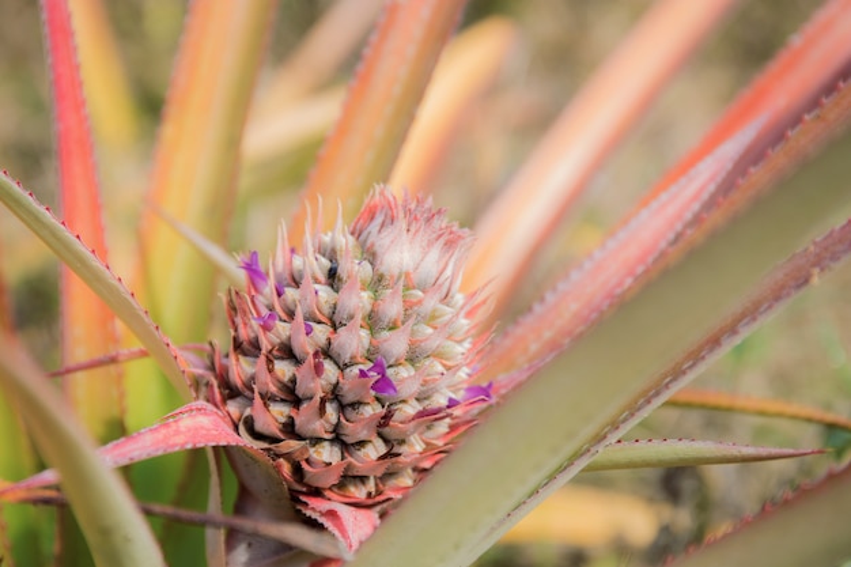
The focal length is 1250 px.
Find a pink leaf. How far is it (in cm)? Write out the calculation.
Position in the image: (341, 520)
Edges: (298, 496), (371, 533)
Size in the image = √((371 − 298)² + (533 − 496)²) = 82 px
Physical size ≈ 2.4 cm
Depth = focal length × physical size / size in the image = 1250 × 2.4 / 82 = 36.6 cm
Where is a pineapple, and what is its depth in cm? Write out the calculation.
Position in the image: (355, 354)
Edges: (298, 506), (412, 199)
Size in the image = √((412 − 298)² + (506 − 199)²) = 327 px
Physical size ≈ 10.3 cm
Depth = focal length × physical size / size in the image = 1250 × 10.3 / 327 = 39.4 cm
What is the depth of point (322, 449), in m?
0.384
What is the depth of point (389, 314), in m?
0.393
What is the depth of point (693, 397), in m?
0.461
